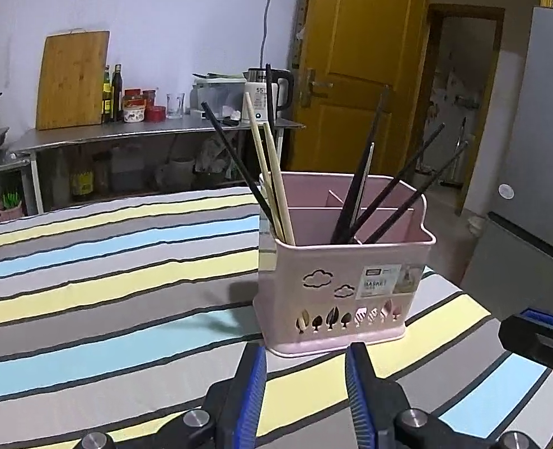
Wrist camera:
Q1. How far off is the yellow door from whoever took this picture? Report lengths in centimeters. Number only. (Use "not visible" if it's out of view.)
A1. 161.1

Q2. What is the distance between the camera and the striped table at 50,298? Report lengths in centimeters. Number only. (Use "not visible" if it's out of view.)
A2. 32.6

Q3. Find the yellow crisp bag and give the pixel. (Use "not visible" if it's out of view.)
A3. not visible

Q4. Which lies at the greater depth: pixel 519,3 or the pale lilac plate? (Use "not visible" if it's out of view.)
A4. not visible

Q5. At which pixel can you see the pink utensil basket, and how far away, in centimeters? (Use "not visible" if it's out of view.)
A5. 346,281, 27.6 centimeters

